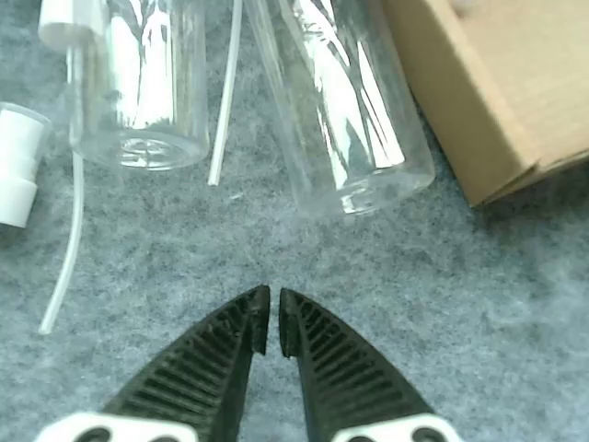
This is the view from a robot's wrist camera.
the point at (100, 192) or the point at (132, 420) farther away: The point at (100, 192).
